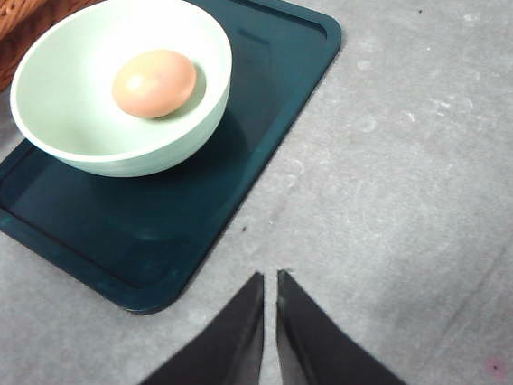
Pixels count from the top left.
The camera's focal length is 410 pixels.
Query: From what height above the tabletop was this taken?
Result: approx. 24 cm
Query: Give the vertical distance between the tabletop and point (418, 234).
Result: approx. 0 cm
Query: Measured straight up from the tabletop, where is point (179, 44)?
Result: approx. 4 cm
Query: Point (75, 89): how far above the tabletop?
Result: approx. 3 cm
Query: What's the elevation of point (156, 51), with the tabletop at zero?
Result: approx. 3 cm
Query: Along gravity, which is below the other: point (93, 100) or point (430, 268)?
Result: point (430, 268)
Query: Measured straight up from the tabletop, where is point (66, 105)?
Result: approx. 3 cm
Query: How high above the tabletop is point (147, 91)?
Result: approx. 4 cm
